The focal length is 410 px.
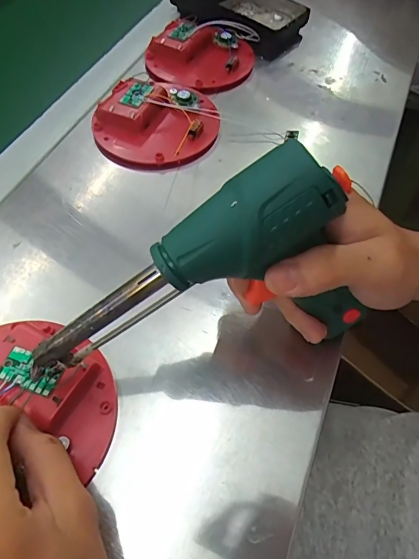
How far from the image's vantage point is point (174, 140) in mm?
397

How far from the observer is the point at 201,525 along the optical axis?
1.521 ft

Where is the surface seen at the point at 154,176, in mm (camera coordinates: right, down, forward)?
(-50, -95, 378)

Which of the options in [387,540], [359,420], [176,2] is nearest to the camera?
[387,540]

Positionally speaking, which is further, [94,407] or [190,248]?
[94,407]

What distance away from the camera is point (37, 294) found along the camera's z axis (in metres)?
0.30

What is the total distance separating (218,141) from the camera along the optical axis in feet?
1.34

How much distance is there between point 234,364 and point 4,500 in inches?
8.42

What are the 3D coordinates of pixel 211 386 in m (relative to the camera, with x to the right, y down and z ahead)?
(0.002, 0.092, 0.354)

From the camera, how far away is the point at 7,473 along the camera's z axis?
16.7cm

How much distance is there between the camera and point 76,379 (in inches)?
9.60

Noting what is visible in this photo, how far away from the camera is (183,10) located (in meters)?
0.55

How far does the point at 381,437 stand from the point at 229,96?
0.35 meters

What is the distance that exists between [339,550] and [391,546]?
0.04 meters

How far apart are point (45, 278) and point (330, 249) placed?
211 millimetres

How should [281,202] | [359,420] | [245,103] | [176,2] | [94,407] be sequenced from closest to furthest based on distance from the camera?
[281,202] < [94,407] < [359,420] < [245,103] < [176,2]

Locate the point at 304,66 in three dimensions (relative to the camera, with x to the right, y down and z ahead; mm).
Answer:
(114, -256, 492)

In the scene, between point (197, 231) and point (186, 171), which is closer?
point (197, 231)

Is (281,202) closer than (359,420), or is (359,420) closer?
(281,202)

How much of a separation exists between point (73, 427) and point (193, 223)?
14.1 cm

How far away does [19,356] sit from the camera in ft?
0.82

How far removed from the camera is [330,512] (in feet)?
1.03

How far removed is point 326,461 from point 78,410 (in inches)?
8.07
